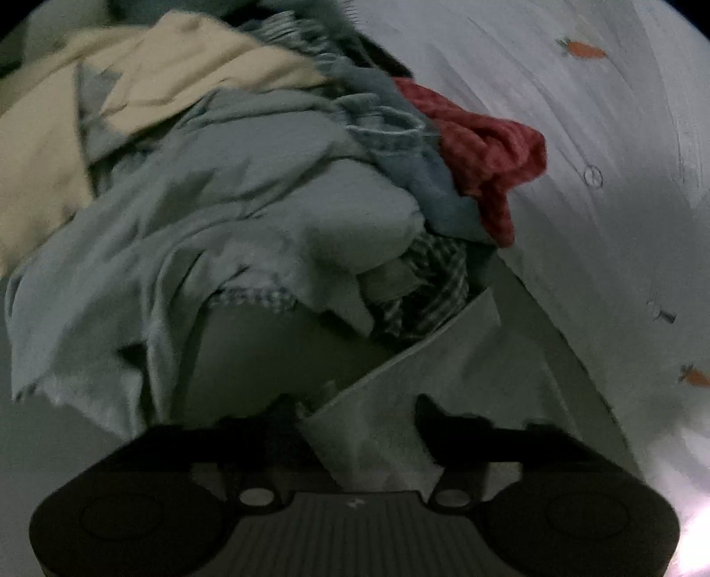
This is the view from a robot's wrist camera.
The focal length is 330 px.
(1) Camera-to-surface at (573, 184) range in centimeters? Return JSON.
Solution: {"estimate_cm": 33.0}
(2) From the camera, how far is the surface at (399, 221) in centimeters? Return JSON.
Solution: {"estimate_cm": 22.3}
(3) Give the depth of the surface at (110, 247) relative to the camera. (in centimeters) Return JSON.
Solution: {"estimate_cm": 12.6}
(4) Which is the closer of the two, the surface at (363, 264) or the surface at (130, 178)? Return JSON.
Solution: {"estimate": "surface at (130, 178)"}
(5) Which is more close to camera, the surface at (257, 77) or the surface at (498, 245)? Return JSON.
Solution: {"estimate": "surface at (257, 77)"}
(6) Can you measure the surface at (363, 264) to the surface at (498, 245) in centimeters? Return JSON.
Solution: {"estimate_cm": 15.1}
